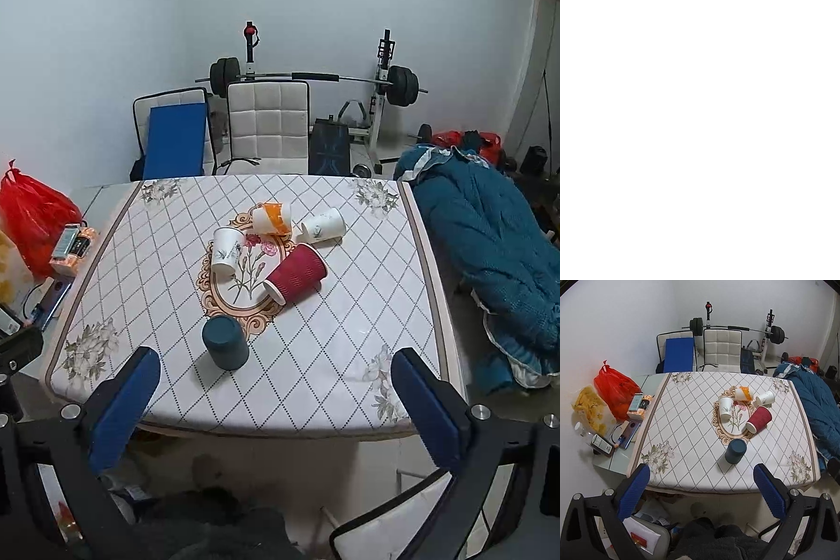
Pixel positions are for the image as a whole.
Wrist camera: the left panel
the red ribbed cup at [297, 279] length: 12.1 centimeters
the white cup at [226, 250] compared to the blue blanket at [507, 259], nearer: the white cup
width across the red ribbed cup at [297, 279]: 8.5 centimeters
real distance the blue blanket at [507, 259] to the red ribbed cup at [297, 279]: 109.9 centimeters
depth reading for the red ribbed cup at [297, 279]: 53.7 centimeters
